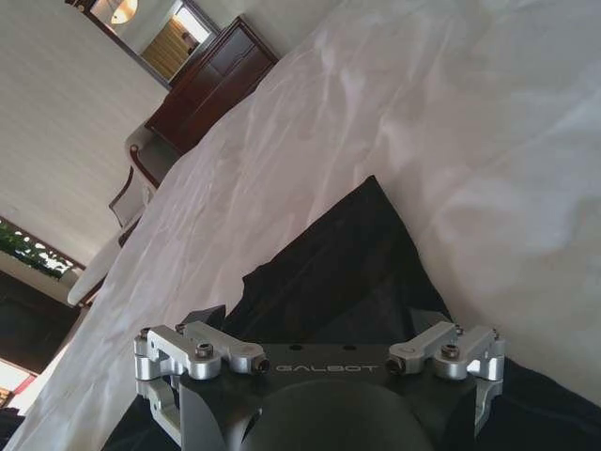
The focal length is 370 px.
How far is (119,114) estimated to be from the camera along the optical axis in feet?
11.092

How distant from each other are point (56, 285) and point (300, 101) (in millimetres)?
5151

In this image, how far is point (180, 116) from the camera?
3025 mm

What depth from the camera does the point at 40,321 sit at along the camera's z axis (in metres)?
4.291

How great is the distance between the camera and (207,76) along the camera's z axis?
2873 millimetres

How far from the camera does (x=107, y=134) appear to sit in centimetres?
347.2

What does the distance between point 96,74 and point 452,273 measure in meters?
3.751

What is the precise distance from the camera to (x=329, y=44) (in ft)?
2.966

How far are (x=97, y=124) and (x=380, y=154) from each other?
370.9cm

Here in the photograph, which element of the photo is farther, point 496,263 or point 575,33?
point 575,33

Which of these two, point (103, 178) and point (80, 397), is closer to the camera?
point (80, 397)

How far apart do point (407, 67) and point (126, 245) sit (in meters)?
1.000

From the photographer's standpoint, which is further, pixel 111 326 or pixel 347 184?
pixel 111 326

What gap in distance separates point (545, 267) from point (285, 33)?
337.6cm

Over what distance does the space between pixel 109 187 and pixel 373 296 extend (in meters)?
4.020

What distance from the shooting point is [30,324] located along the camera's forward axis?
4.196 m

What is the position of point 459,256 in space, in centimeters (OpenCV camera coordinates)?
(11.0, 2.0, 24.9)

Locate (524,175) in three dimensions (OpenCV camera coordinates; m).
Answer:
(0.152, -0.035, 0.245)

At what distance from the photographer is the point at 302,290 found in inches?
12.96

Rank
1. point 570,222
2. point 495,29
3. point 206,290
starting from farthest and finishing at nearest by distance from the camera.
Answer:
point 206,290 > point 495,29 > point 570,222

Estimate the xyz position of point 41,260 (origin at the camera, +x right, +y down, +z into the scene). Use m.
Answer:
(-3.313, 0.426, 4.740)

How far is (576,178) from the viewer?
219 millimetres

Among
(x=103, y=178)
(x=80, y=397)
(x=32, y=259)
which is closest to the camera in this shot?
(x=80, y=397)
